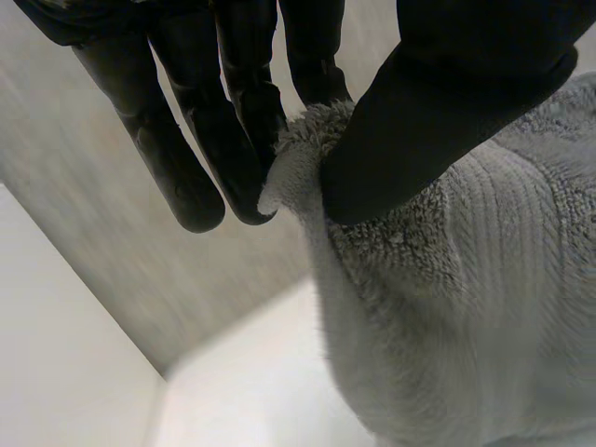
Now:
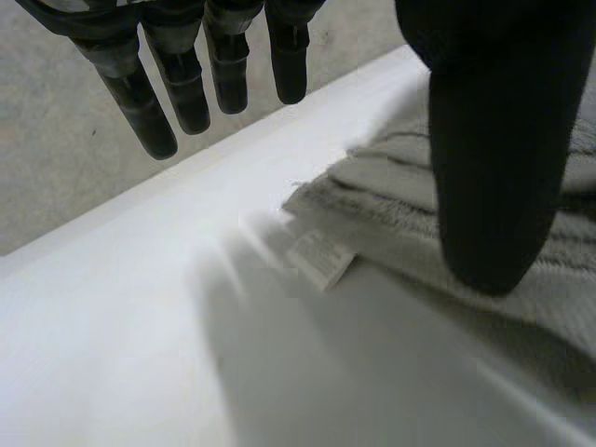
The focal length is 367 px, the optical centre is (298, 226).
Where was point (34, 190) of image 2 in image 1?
[248, 282]
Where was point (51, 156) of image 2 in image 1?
[260, 256]
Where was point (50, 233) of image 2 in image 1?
[259, 315]
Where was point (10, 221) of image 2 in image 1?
[230, 306]
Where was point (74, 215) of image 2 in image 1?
[272, 299]
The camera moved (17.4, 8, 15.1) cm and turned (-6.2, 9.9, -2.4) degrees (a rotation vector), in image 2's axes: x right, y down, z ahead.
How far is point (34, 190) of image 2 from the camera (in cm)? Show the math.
Same point in image 1: (248, 282)
Lens distortion: small
With the camera's turn undone = (248, 282) rotated by (6.2, -9.9, 2.4) degrees = (180, 240)
Parallax in x = 180 - 34 = 146 px
Pixels from centre = 180 - 298 = -118 px
Depth = (focal length * move right - pixels from centre * move ahead) / parallax = (367 * 17.4 - (-118) * 15.1) / 146 = (6385.8 - (-1781.8)) / 146 = 8167.6 / 146 = 55.9 cm
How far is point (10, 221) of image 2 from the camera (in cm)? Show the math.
Same point in image 1: (230, 306)
Lens distortion: small
With the camera's turn undone = (230, 306) rotated by (6.2, -9.9, 2.4) degrees = (161, 264)
Parallax in x = 161 - 10 = 151 px
Pixels from centre = 161 - 298 = -137 px
Depth = (focal length * move right - pixels from centre * move ahead) / parallax = (367 * 17.4 - (-137) * 15.1) / 151 = (6385.8 - (-2068.7)) / 151 = 8454.5 / 151 = 56.0 cm
